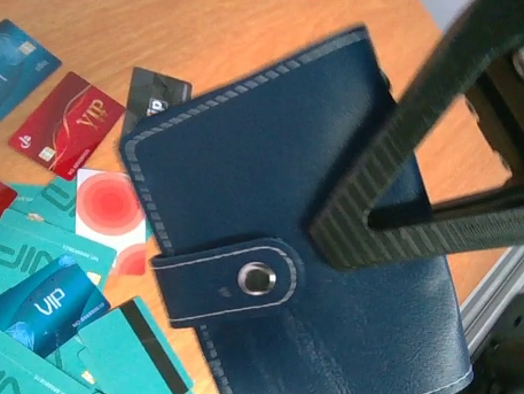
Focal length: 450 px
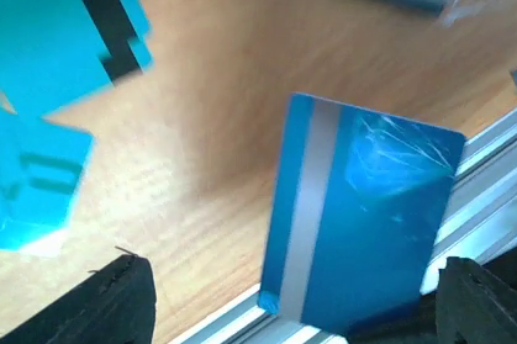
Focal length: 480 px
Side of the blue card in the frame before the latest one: left.
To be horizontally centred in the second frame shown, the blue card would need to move left.
